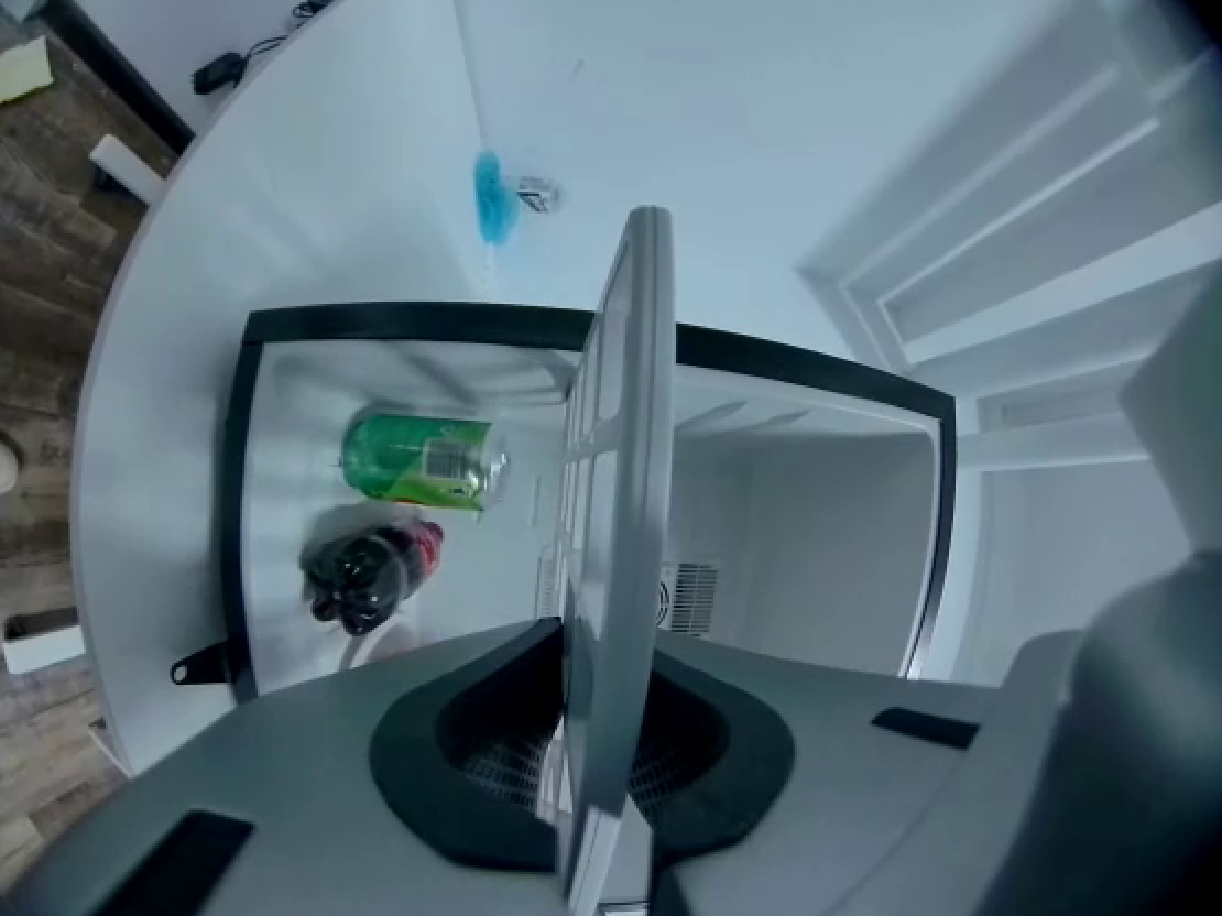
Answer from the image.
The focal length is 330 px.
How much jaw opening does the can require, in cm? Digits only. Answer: 6.1
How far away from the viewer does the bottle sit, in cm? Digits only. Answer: 17.7
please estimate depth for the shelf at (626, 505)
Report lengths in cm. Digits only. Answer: 6.1
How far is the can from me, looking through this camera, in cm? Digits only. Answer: 20.7
